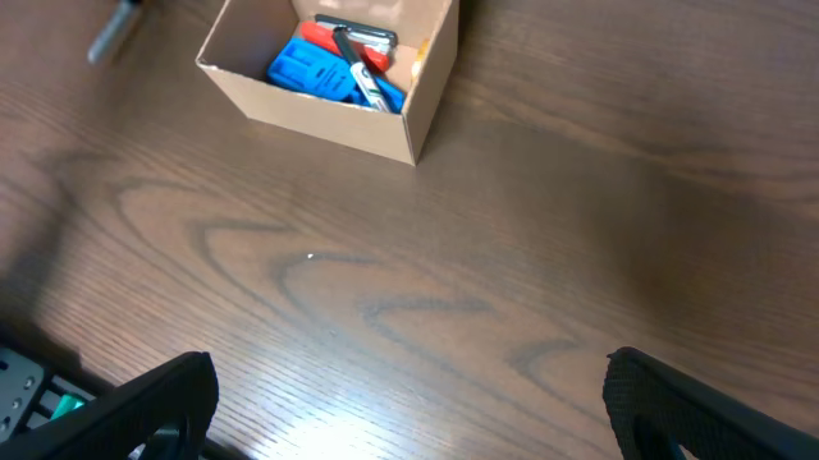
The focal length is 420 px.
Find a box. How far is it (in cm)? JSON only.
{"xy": [254, 30], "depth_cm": 40.6}
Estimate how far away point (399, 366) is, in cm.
36.7
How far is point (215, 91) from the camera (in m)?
0.459
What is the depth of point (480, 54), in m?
0.437
